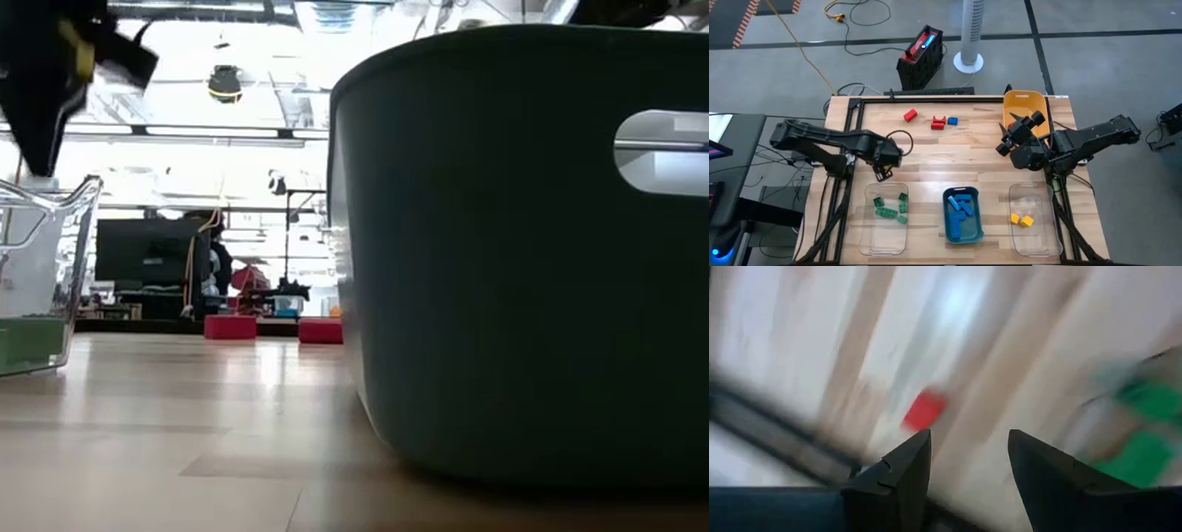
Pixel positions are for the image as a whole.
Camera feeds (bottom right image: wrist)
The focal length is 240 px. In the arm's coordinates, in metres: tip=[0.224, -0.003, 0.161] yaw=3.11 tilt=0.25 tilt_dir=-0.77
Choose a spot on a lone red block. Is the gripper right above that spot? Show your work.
Lone red block: at (925, 409)
Spot straight below the gripper: (985, 392)
Gap right in the picture ≈ -0.068 m
Gap up in the picture ≈ -0.019 m
Picture right, in the arm's axes = (cos(yaw), sin(yaw)) = (cos(3.11), sin(3.11)) = (-1.000, 0.032)
Picture up, in the arm's axes = (-sin(yaw), cos(yaw)) = (-0.032, -1.000)
Move = gap right · picture right + gap up · picture up = -0.068 · (-1.000, 0.032) + (-0.019) · (-0.032, -1.000) = (0.069, 0.017) m
Target = tip + move = (0.224, -0.003) + (0.069, 0.017) = (0.293, 0.014) m
Length of the move = √(0.069² + 0.017²) = 0.071 m
Lined up (within 0.02 m)? 0.071 ≥ 0.02, so no
